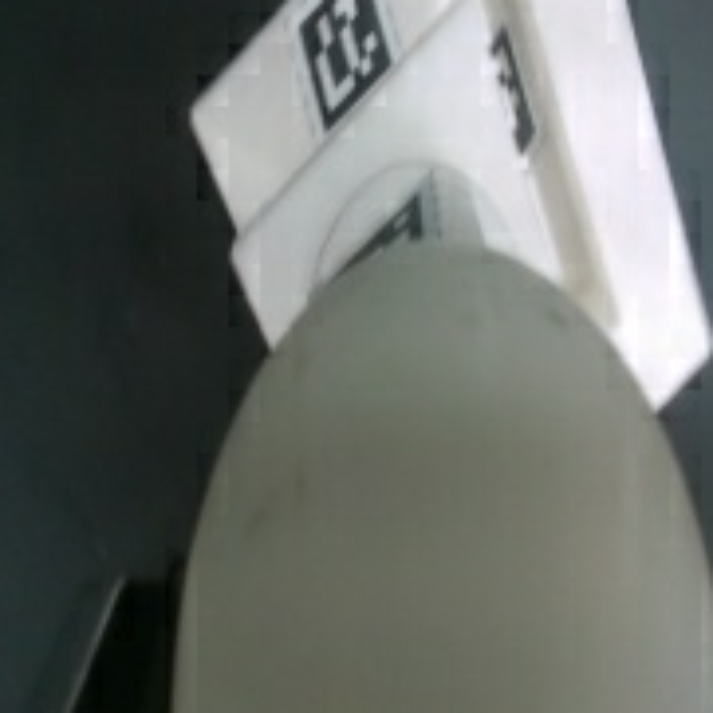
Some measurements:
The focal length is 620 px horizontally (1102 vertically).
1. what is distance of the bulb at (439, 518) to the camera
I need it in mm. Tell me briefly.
68 mm.
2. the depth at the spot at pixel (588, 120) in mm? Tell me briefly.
Depth: 158 mm.
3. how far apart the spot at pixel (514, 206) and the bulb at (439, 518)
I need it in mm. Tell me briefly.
roughly 68 mm
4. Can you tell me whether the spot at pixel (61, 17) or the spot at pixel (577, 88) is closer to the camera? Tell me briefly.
That's the spot at pixel (577, 88).
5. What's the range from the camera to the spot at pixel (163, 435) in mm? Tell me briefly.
I'd estimate 208 mm.
